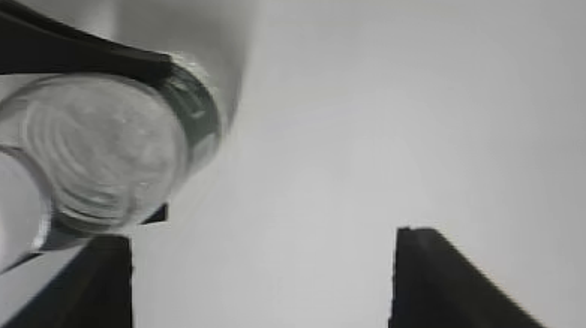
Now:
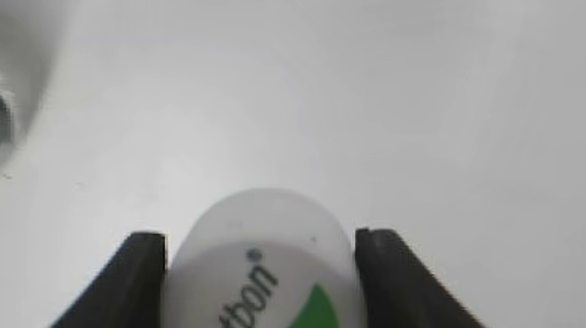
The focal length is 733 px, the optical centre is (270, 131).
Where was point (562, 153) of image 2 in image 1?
out of view
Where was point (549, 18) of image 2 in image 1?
out of view
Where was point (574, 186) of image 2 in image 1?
out of view
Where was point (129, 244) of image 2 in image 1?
on the gripper
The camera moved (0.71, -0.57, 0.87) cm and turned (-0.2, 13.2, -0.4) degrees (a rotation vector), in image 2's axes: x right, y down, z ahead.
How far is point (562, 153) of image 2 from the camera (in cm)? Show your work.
Match in image 1: out of view, so can't triangulate
Depth by eye ≈ 31.9 cm
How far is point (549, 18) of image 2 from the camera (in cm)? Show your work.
Match in image 1: out of view, so can't triangulate
Depth by eye ≈ 30.7 cm
